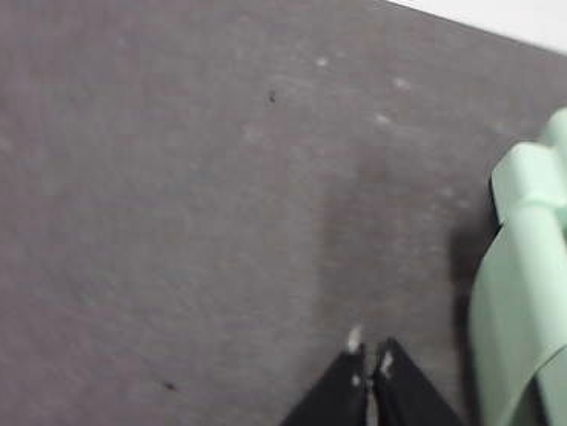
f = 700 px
The distance between the lens and the spot at x=0, y=76 is 15.8 in.
Comparing how far the spot at x=168, y=345 and the spot at x=295, y=186 are from the camera, the nearer is the spot at x=168, y=345.
The depth of the spot at x=467, y=193 is 16.5 in.
Of the two, the spot at x=427, y=306 and the spot at x=529, y=240, the farther is the spot at x=427, y=306.
In this image, the depth of the spot at x=463, y=323 is roughly 12.6 in.
